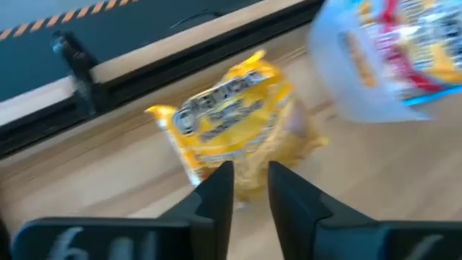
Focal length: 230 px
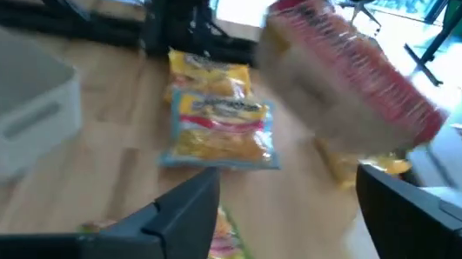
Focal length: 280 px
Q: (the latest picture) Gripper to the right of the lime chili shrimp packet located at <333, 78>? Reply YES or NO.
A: NO
